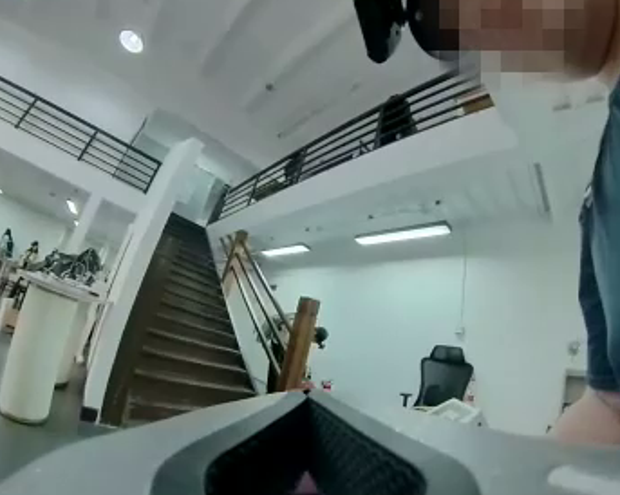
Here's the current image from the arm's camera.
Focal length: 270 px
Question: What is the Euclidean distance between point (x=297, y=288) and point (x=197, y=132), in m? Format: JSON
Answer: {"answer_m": 4.44}

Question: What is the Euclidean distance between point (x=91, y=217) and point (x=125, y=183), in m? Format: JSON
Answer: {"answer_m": 1.01}

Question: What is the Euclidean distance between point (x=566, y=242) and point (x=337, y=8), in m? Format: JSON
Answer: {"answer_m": 4.98}

